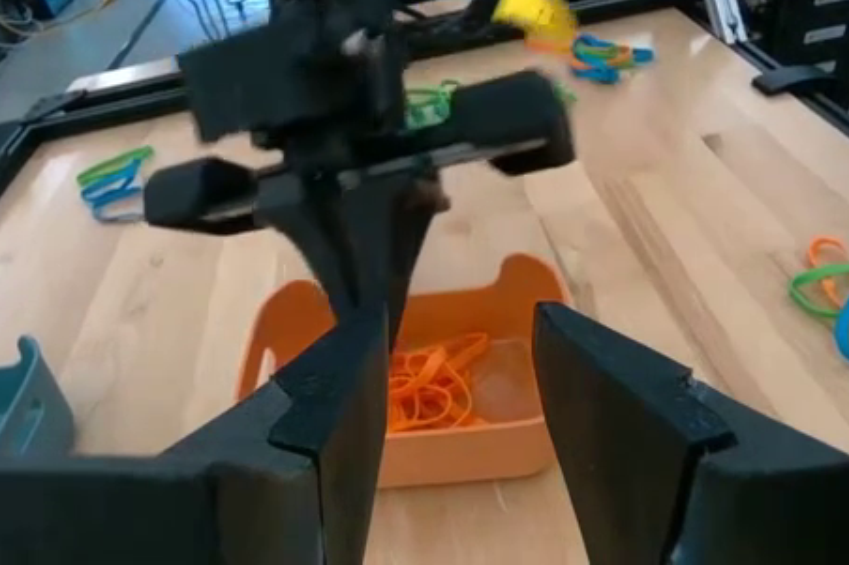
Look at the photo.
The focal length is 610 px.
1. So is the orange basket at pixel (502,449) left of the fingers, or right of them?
It's right for the orange basket at pixel (502,449).
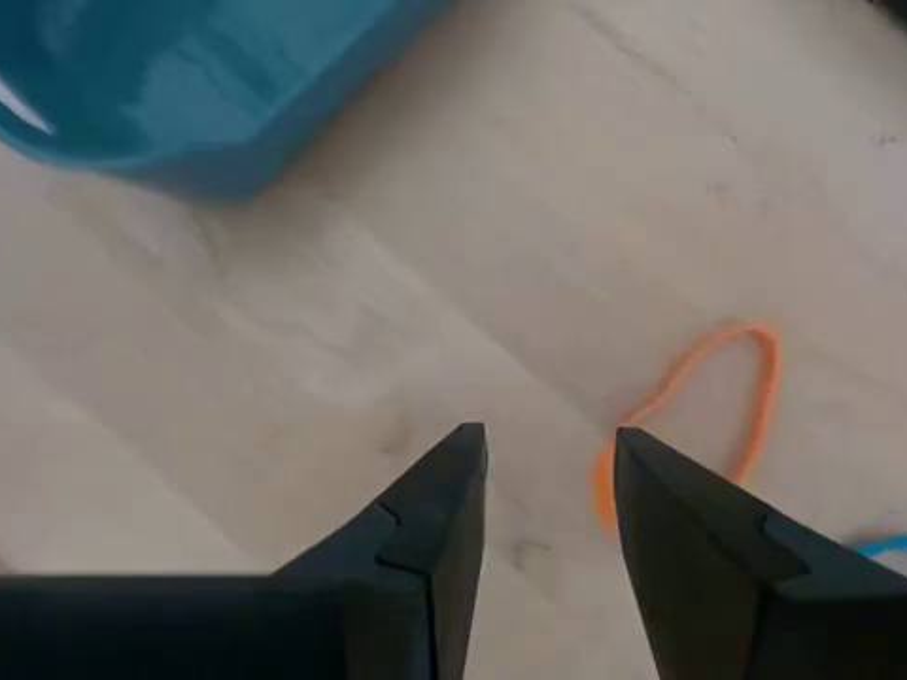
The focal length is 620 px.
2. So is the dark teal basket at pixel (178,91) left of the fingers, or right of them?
It's left for the dark teal basket at pixel (178,91).
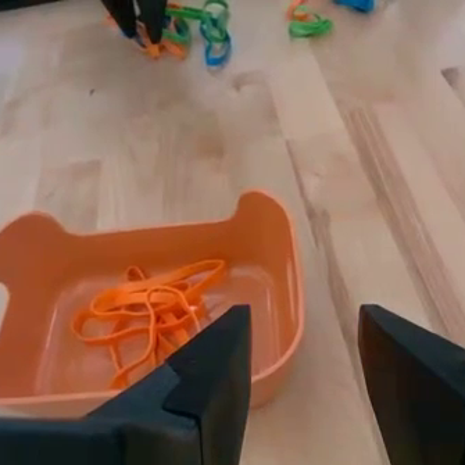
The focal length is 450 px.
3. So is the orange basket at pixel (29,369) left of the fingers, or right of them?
It's left for the orange basket at pixel (29,369).
